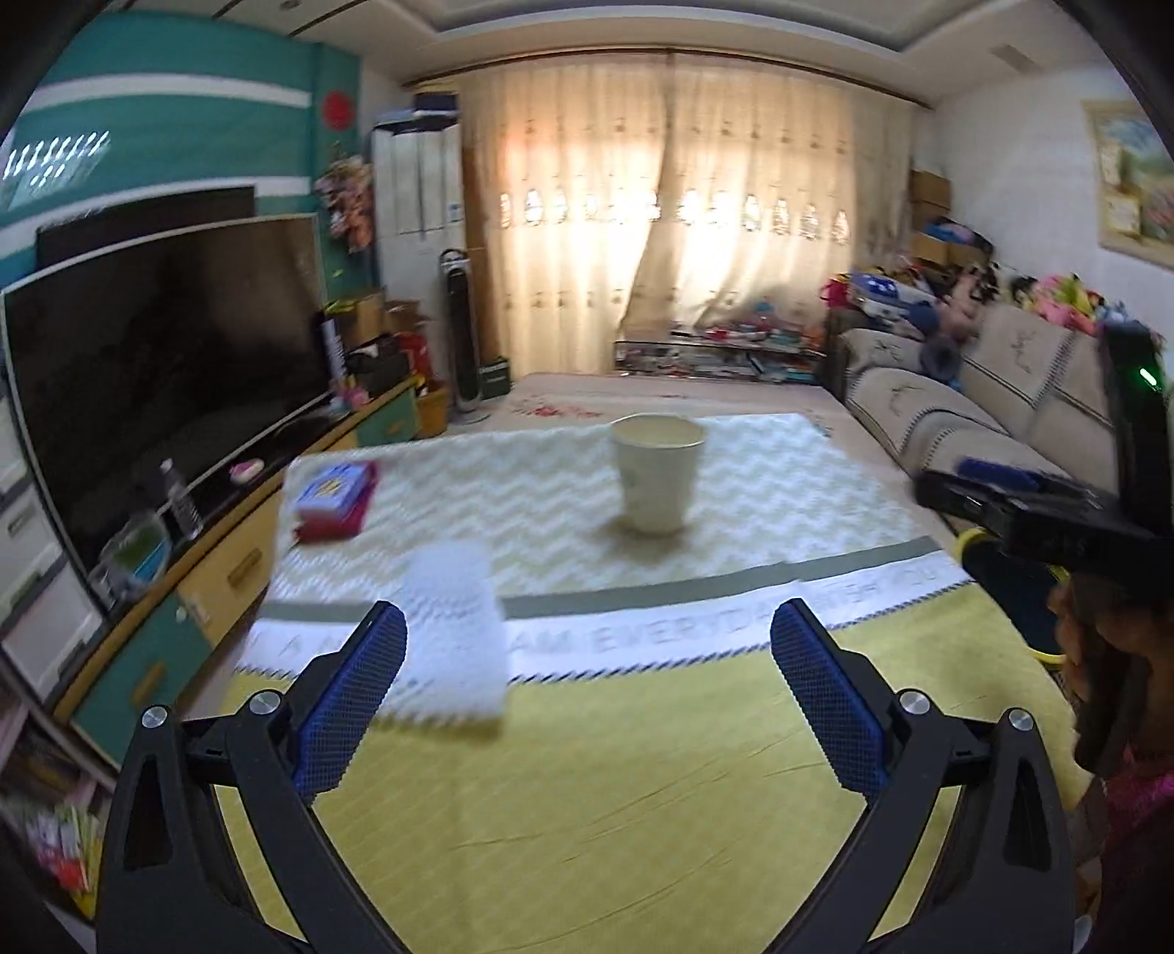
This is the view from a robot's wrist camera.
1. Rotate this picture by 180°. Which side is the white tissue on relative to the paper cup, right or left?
right
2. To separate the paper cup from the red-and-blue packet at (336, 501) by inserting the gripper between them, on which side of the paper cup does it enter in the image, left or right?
left
